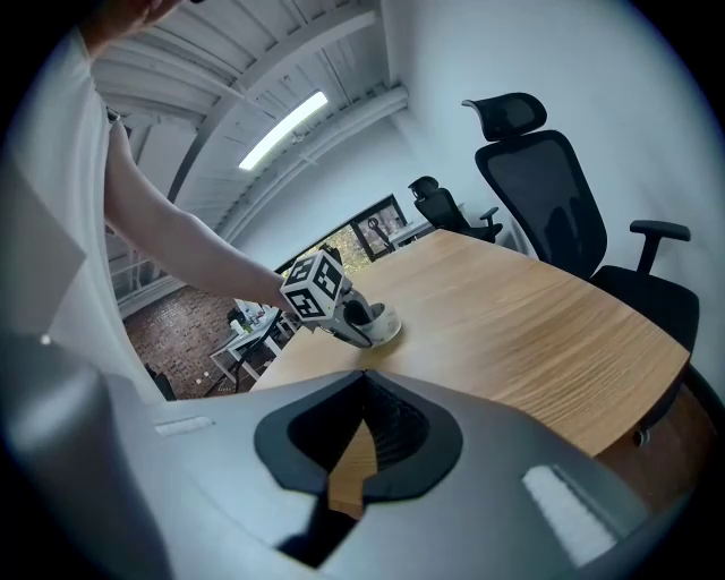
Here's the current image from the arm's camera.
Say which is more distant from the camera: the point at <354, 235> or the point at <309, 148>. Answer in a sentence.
I'd go with the point at <354, 235>.
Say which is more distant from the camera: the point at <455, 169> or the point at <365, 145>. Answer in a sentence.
I'd go with the point at <365, 145>.
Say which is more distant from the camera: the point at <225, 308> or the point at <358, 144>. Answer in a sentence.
I'd go with the point at <225, 308>.
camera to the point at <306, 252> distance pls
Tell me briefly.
About 11.2 ft.
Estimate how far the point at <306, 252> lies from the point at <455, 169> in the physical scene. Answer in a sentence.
I get 9.7 ft.
